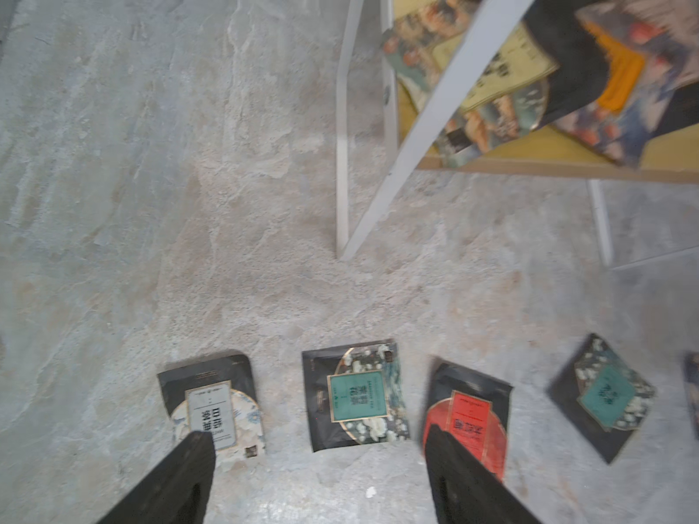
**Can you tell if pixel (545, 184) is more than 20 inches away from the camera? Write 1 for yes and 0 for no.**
0

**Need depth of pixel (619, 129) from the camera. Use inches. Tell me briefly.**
6.0 inches or so.

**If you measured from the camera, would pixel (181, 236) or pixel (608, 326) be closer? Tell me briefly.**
The closer one is pixel (181, 236).

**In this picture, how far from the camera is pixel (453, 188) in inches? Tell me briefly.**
I'd say 12.7 inches.

